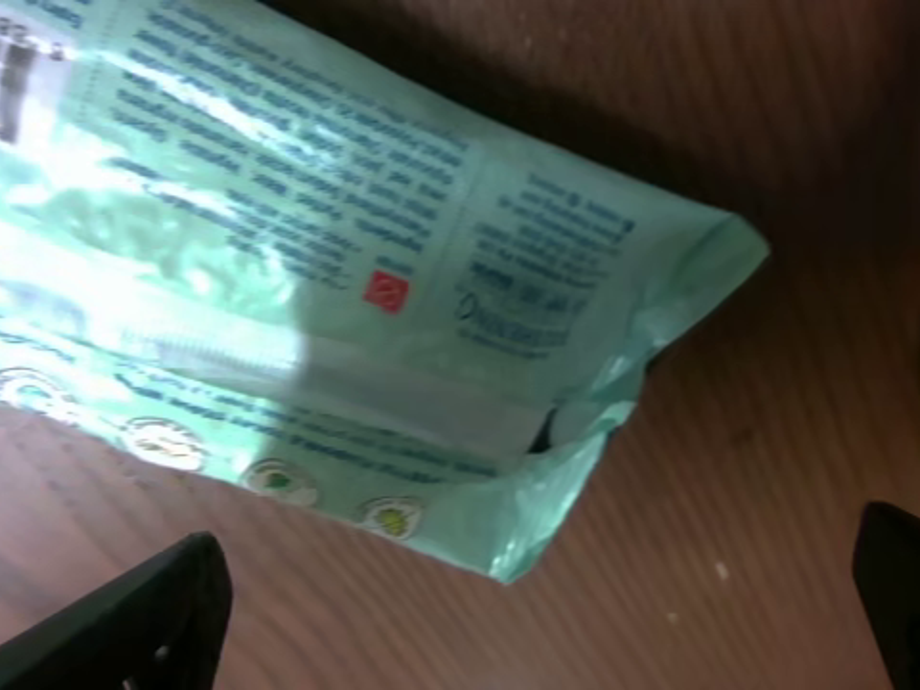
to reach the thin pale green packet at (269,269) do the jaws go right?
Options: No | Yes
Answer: No
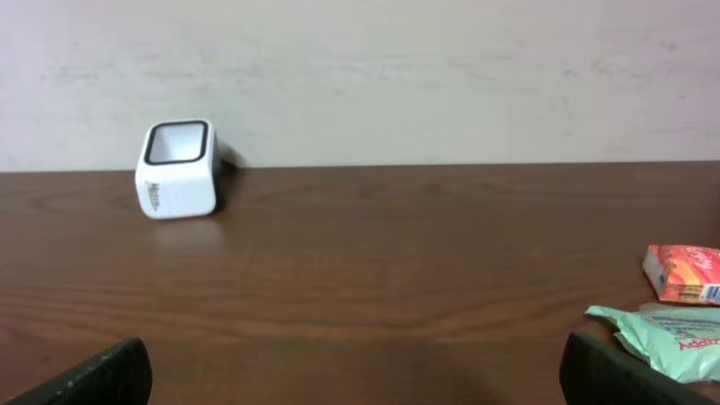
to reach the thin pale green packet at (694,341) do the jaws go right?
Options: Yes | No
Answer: Yes
